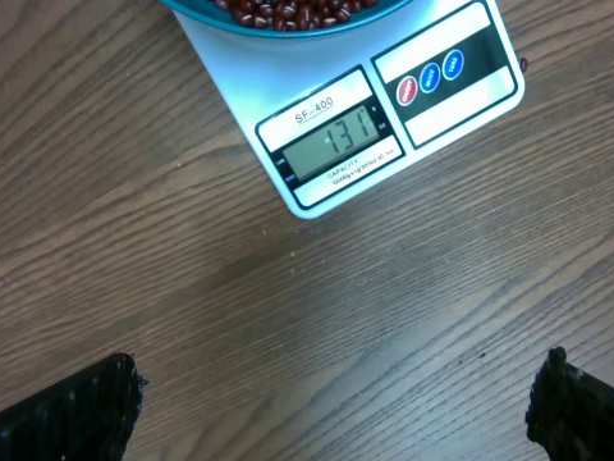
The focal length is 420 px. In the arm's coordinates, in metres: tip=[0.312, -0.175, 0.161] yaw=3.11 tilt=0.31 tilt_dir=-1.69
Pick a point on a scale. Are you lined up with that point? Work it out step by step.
Scale: pixel (351, 101)
Spot straight below the gripper: (334, 246)
Error right in the picture ≈ 0.008 m
Error up in the picture ≈ 0.085 m
Picture right, in the arm's axes = (cos(yaw), sin(yaw)) = (cos(3.11), sin(3.11)) = (-1.000, 0.032)
Picture up, in the arm's axes = (-sin(yaw), cos(yaw)) = (-0.032, -1.000)
Move = error right × picture right + error up × picture up = 0.008 × (-1.000, 0.032) + 0.085 × (-0.032, -1.000) = (-0.011, -0.085) m
Goal = tip + move = (0.312, -0.175) + (-0.011, -0.085) = (0.301, -0.260) m
Distance to move = √((-0.011)² + (-0.085)²) = 0.086 m
Lined up (within 0.02 m)? 0.086 ≥ 0.02, so no
